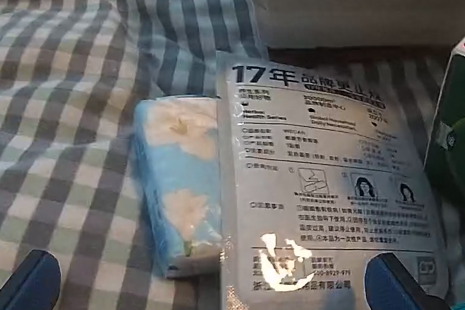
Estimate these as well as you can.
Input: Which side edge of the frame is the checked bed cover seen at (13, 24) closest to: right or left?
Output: left
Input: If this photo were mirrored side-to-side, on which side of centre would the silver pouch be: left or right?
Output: left
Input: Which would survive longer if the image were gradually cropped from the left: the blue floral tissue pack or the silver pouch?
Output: the silver pouch
